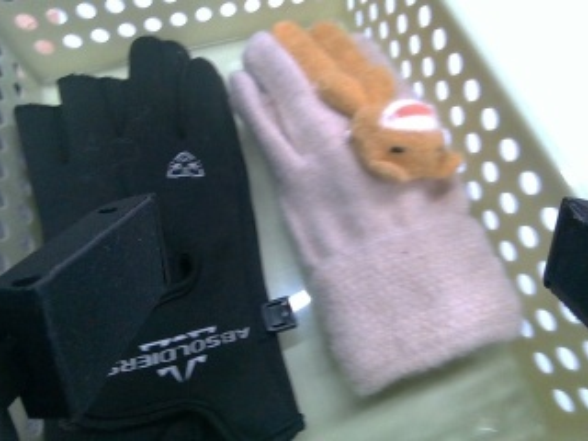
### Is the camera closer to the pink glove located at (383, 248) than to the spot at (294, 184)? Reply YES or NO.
YES

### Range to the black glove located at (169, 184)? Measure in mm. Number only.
177

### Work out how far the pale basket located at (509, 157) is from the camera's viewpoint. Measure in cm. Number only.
14.2

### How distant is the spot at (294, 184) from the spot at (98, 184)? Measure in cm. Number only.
8.4

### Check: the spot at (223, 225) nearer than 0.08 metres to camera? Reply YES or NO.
NO

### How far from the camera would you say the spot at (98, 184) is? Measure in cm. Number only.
17.8

